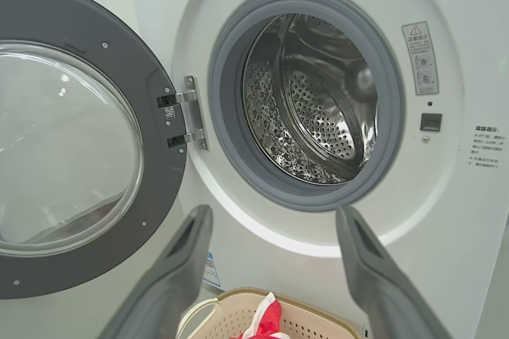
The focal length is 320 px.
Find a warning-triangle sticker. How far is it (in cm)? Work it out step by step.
Position in the image: (420, 58)
Edges: (414, 23), (430, 94)
Apparent span = √((430 - 414)² + (94 - 23)²) = 73 px
Real span ≈ 7.9 cm
Distance = focal length × real span / apparent span = 320 × 7.9 / 73 = 34.6 cm
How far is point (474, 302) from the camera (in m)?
0.401
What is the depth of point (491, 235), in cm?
35.7
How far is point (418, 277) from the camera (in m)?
0.431
